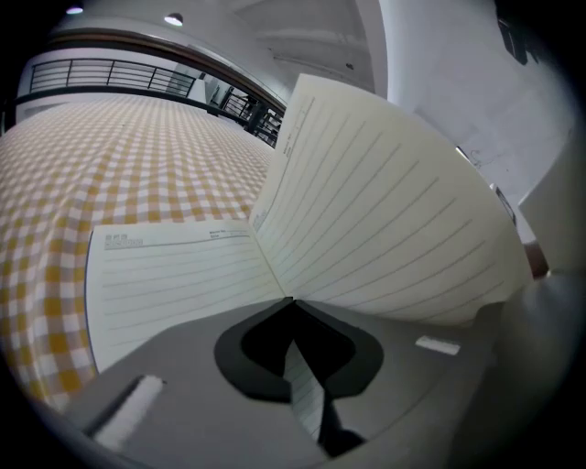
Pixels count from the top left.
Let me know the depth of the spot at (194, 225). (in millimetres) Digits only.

118

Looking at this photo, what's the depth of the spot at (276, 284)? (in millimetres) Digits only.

137

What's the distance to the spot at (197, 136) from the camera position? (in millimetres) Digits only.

235

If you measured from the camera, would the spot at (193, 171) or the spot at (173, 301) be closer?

spot at (173, 301)

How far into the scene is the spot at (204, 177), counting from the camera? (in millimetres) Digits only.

169

